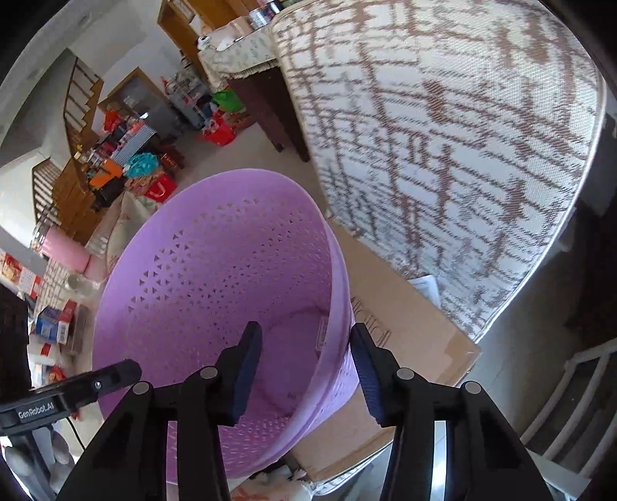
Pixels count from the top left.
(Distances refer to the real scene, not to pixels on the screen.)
dist the point at (x=361, y=363) to the point at (x=328, y=85): 32 centimeters.
depth reading for the point at (x=228, y=321): 25 centimeters.
the point at (x=361, y=363) depth from viewpoint: 9 centimeters.
viewer distance to the point at (x=260, y=190): 18 centimeters.
far object the point at (x=135, y=279) vs the point at (x=473, y=118): The point at (x=135, y=279).
